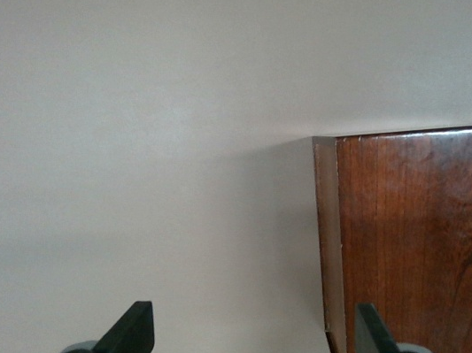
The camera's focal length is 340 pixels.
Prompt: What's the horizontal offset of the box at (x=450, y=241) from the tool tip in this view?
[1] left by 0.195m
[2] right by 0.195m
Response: [2] right by 0.195m

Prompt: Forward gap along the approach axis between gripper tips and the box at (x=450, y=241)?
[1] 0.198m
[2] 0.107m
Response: [1] 0.198m

